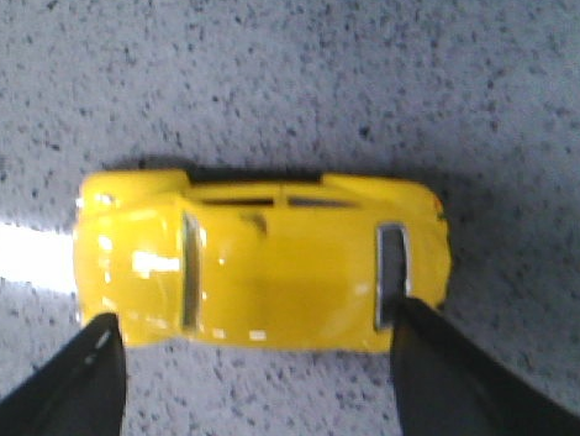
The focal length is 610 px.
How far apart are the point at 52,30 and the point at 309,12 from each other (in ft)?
0.248

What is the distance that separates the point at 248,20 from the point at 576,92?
96mm

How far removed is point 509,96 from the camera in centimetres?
17.9

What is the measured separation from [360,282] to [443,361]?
0.058 meters

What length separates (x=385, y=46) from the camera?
17.6 cm

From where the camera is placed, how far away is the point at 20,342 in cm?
18.4

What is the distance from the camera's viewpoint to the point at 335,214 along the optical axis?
0.150 metres

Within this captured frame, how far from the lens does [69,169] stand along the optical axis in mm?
178

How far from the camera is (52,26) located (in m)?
0.173

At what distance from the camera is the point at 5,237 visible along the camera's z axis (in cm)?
18.0

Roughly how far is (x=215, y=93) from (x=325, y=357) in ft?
0.281

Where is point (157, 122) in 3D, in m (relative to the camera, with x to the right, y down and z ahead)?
(-0.039, -0.028, 0.177)

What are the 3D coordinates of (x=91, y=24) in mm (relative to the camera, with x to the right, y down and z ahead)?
(-58, -57, 173)

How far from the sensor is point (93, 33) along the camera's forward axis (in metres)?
0.174

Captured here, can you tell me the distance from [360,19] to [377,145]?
0.037 meters

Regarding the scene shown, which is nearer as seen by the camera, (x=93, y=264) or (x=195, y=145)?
(x=93, y=264)

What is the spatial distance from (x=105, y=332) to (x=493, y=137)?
0.415ft

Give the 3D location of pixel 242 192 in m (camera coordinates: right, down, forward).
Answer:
(-0.012, -0.007, 0.153)

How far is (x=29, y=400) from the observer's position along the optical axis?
82 mm

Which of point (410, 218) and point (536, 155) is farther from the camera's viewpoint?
point (536, 155)
